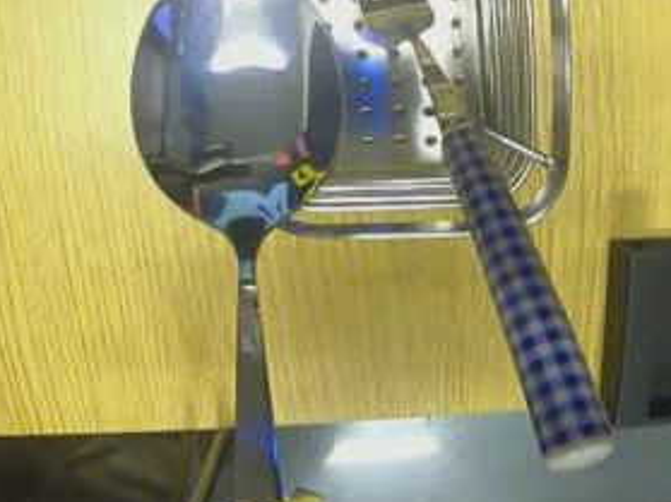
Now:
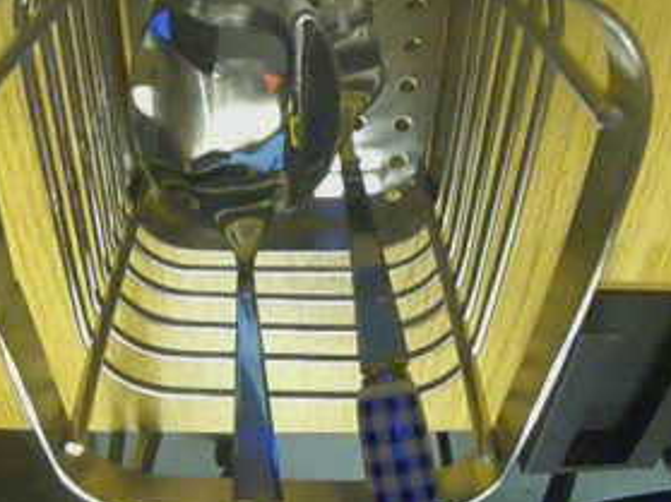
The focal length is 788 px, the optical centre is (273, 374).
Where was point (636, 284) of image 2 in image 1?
[668, 231]
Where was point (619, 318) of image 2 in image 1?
[659, 272]
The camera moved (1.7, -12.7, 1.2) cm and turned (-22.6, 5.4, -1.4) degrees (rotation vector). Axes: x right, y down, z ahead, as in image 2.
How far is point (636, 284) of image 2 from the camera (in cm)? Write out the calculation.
Same point in image 1: (668, 231)
Lens distortion: too large to triangulate
Estimated depth ≈ 22.3 cm
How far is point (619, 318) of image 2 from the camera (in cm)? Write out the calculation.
Same point in image 1: (659, 272)
Lens distortion: too large to triangulate
Estimated depth ≈ 22.6 cm
